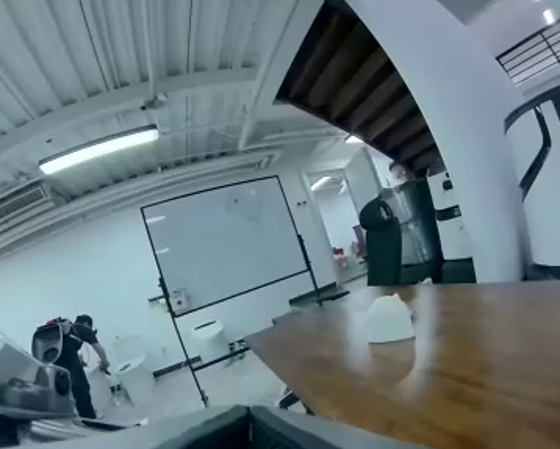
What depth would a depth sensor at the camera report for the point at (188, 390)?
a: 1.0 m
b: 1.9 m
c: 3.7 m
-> b
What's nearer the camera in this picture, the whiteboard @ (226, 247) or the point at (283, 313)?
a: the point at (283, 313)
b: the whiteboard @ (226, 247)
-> b
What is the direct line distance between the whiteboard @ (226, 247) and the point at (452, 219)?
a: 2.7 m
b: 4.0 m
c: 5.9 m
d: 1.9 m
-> d
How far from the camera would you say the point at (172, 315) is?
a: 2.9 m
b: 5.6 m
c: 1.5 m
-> c
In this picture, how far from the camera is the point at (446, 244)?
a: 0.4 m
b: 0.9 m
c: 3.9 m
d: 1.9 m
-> d
